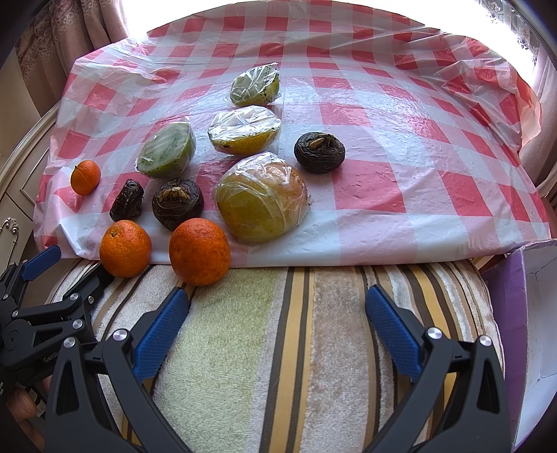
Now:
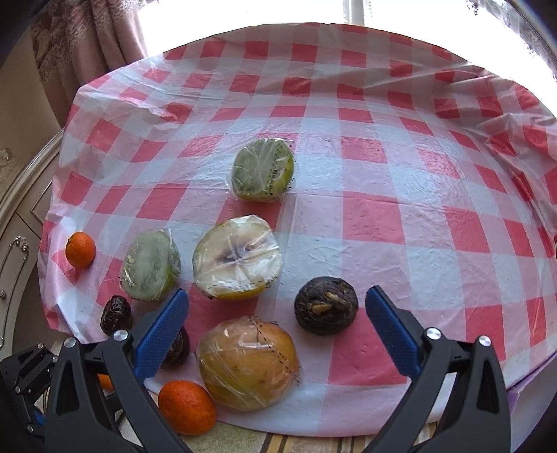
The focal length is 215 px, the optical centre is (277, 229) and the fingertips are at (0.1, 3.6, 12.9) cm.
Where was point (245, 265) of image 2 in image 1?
[253, 124]
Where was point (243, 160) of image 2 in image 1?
[239, 82]
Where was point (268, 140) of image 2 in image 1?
[258, 68]
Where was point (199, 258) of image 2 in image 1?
[214, 129]
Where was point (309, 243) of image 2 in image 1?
[297, 127]
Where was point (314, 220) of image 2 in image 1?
[298, 116]
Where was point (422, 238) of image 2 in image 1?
[386, 126]
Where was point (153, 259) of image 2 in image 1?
[173, 136]
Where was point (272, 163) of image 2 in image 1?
[264, 78]
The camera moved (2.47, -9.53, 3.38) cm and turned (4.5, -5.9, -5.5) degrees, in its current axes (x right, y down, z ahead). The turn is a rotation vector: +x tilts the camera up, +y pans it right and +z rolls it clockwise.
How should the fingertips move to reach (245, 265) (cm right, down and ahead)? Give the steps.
In image 1: (253, 124)
Lens distortion: too large to triangulate
Depth ≈ 13.3 cm
Right of the camera = (x − centre x) × depth / focal length = (245 − 277) × 13.3 / 215 = -2.0 cm
Down from the camera = (y − centre y) × depth / focal length = (265 − 229) × 13.3 / 215 = 2.2 cm
Offset = (right, down, depth) − fingertips = (-2.0, 2.2, 13.3) − (0.1, 3.6, 12.9) = (-2.1, -1.4, 0.4) cm
If I closed now, would that point be between the fingertips? maybe
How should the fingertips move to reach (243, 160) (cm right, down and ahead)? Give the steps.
In image 1: (239, 82)
Lens distortion: too large to triangulate
Depth ≈ 19.2 cm
Right of the camera ≈ -3.2 cm
Down from the camera ≈ -6.4 cm
Offset = (right, down, depth) − fingertips = (-3.2, -6.4, 19.2) − (0.1, 3.6, 12.9) = (-3.3, -10.0, 6.3) cm
If I closed now, would that point be between the fingertips? no
